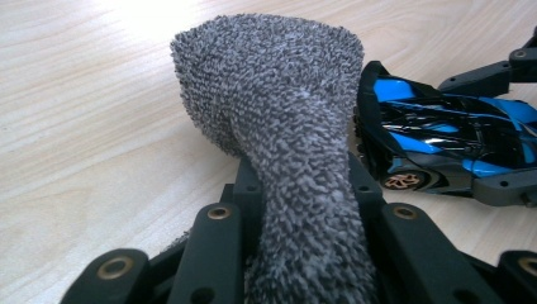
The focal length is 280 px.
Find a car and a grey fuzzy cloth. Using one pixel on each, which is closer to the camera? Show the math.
Car: at (448, 143), depth: about 14.5 cm
Grey fuzzy cloth: at (269, 67), depth: about 9.1 cm
Compare the depths: 9.1 < 14.5
Answer: grey fuzzy cloth
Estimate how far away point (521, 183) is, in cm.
13.3
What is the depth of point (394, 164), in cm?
13.9
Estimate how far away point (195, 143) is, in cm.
15.4
